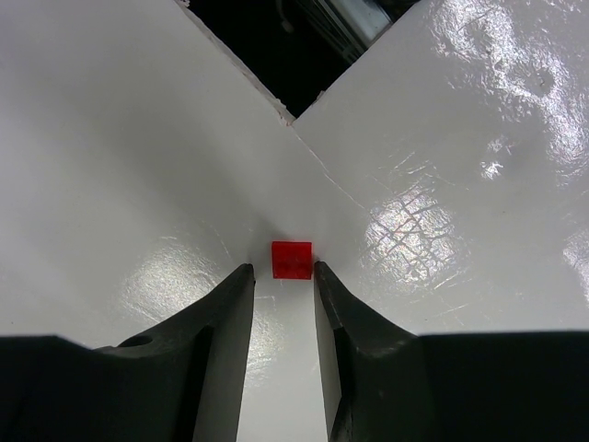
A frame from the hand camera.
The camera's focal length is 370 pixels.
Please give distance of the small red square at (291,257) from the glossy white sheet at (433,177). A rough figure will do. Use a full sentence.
The vector from the small red square at (291,257) to the glossy white sheet at (433,177) has a length of 6 centimeters.
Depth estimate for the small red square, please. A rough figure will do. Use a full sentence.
The depth of the small red square is 15 centimeters.
